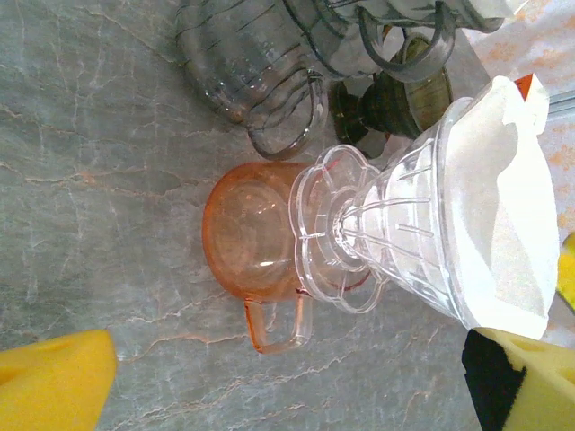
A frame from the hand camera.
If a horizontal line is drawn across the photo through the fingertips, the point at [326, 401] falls below it.
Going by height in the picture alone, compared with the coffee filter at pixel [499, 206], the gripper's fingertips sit lower.
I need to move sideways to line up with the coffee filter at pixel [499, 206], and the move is 70 mm to the right.
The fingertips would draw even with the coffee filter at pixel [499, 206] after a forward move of 38 mm.
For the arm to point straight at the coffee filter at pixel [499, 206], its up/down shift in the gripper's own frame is 24 mm up.
